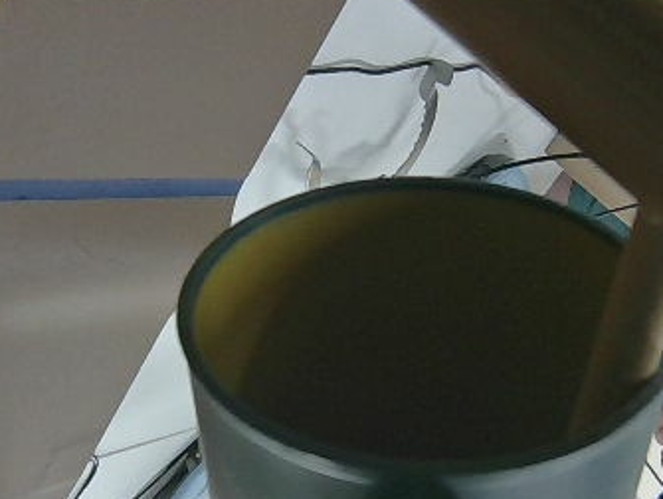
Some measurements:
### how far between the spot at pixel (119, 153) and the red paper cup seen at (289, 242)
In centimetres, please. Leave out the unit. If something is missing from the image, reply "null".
null

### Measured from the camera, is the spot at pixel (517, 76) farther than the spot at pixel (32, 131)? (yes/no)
No

